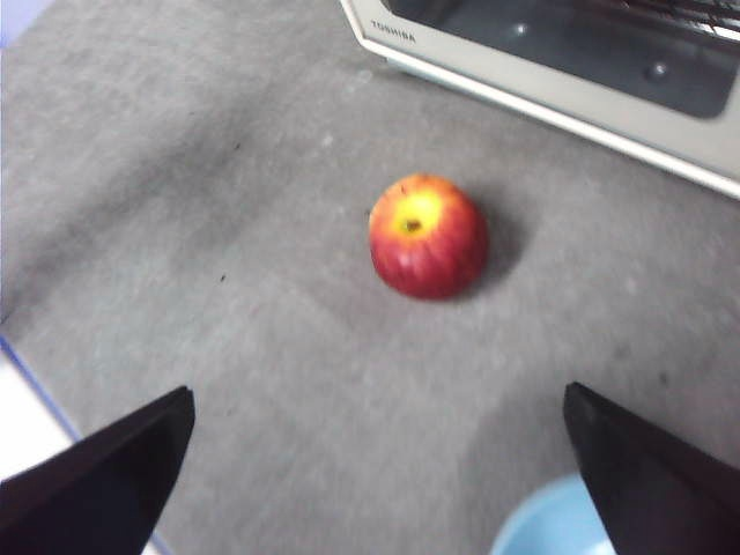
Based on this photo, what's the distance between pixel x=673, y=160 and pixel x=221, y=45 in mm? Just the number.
423
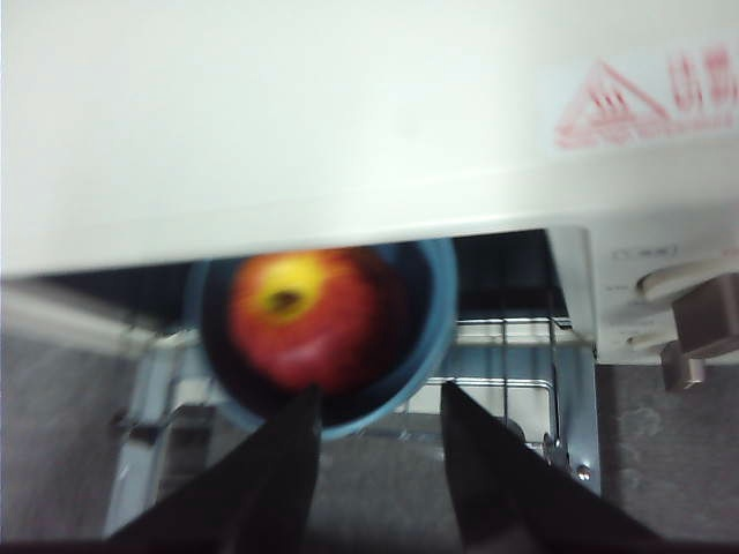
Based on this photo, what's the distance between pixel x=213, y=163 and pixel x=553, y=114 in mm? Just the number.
89
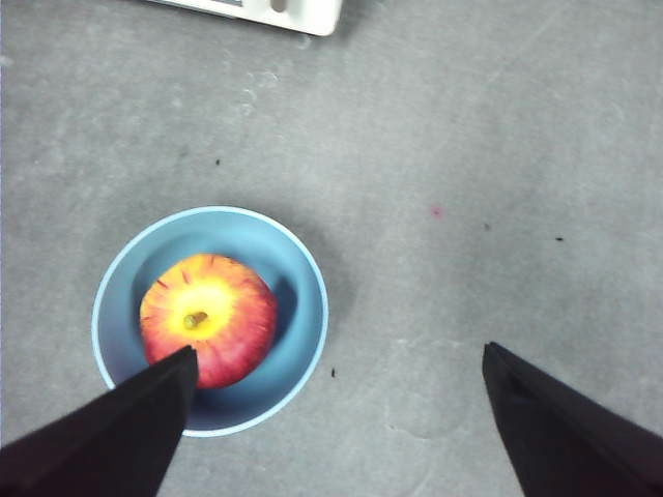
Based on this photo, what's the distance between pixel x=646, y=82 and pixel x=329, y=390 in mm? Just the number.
356
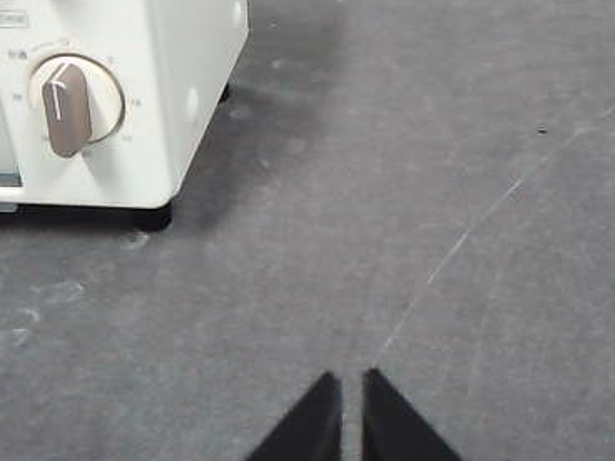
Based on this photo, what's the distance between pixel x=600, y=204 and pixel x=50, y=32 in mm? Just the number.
273
